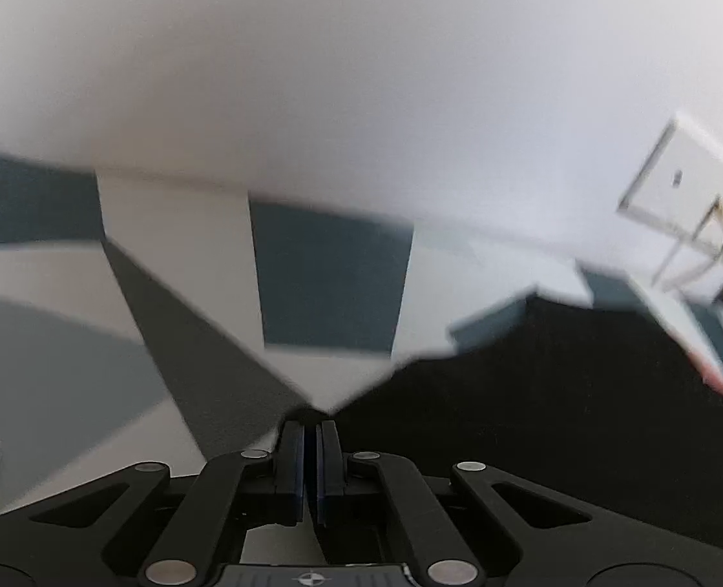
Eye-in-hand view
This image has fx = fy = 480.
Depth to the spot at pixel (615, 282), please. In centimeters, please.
Looks like 39 centimeters.
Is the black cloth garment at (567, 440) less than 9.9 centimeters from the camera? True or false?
false
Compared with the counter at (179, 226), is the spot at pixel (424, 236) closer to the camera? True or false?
false
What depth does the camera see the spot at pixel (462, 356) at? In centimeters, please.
That's 23 centimeters.
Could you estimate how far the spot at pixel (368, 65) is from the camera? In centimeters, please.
The spot at pixel (368, 65) sits about 24 centimeters away.
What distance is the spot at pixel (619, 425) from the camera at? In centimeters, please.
Around 24 centimeters.
